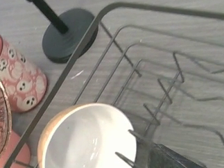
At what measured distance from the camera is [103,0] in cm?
55.5

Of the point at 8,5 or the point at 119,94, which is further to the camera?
the point at 8,5

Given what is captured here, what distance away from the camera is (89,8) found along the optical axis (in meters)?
0.561

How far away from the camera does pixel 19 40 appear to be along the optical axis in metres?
0.613

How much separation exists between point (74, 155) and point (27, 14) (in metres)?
0.396

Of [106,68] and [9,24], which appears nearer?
[106,68]

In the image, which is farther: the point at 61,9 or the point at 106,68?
the point at 61,9

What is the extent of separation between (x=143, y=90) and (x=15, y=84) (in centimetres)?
19.1

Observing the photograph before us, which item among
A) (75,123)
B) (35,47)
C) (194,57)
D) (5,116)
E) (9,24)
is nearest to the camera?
(5,116)

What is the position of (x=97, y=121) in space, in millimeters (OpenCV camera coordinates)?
(-18, 44, 345)

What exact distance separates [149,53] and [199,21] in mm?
77

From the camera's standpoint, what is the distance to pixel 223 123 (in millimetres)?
362

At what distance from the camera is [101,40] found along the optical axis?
511mm

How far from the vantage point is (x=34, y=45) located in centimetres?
58.1

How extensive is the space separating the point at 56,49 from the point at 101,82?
117mm

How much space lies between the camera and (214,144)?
1.161 feet

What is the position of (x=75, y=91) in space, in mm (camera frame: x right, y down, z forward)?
(-59, 13, 480)

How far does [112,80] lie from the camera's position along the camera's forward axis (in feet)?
1.510

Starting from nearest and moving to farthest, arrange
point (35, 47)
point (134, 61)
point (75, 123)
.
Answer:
point (75, 123) < point (134, 61) < point (35, 47)

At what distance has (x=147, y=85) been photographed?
16.90 inches

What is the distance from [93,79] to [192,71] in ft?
0.483

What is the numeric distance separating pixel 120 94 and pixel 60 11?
260 millimetres

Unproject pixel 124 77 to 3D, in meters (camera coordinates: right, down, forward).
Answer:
(0.017, -0.009, 0.453)
